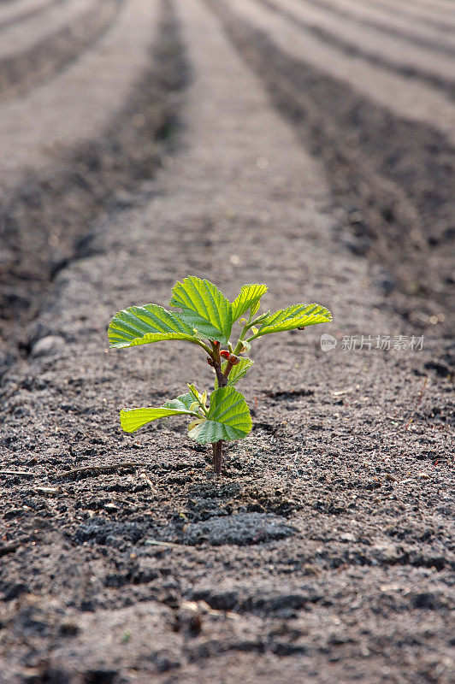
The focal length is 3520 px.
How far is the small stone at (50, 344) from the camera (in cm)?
270.1
